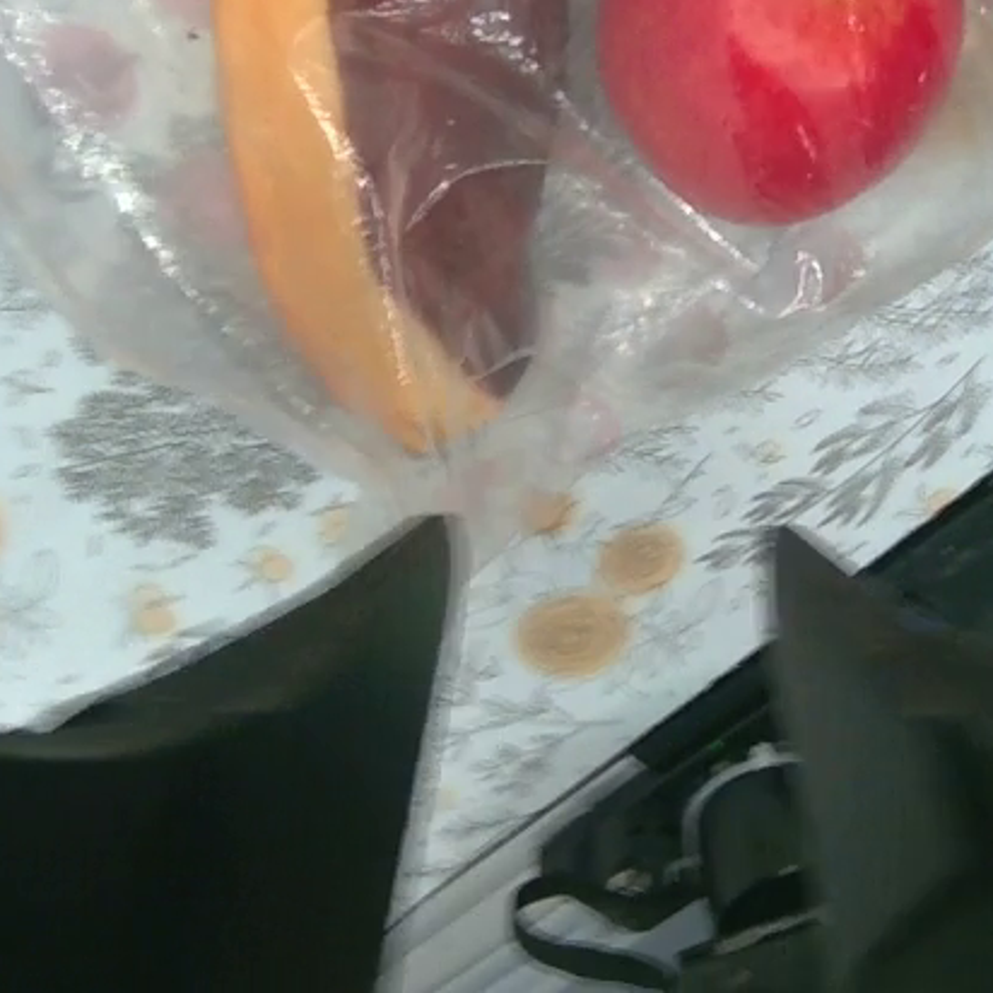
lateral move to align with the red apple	2.9 cm right
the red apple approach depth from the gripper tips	7.5 cm
